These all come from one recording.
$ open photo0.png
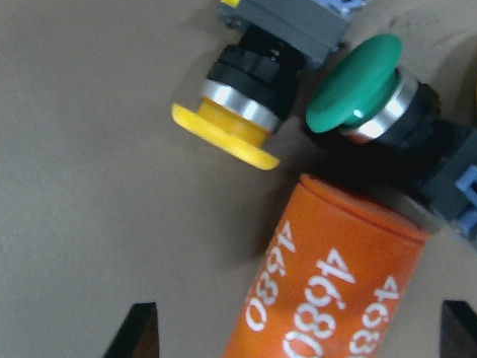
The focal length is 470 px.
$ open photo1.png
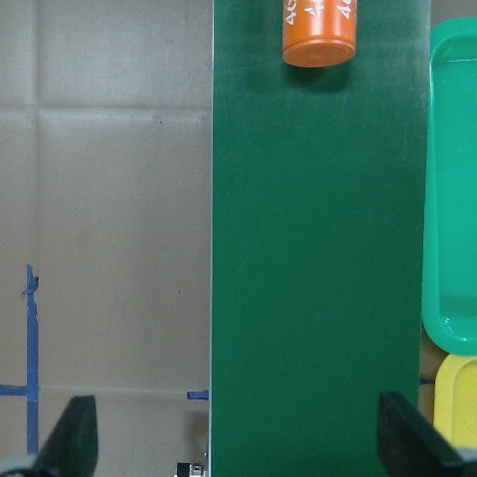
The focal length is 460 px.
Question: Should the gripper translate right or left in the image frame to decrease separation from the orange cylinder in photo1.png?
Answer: right

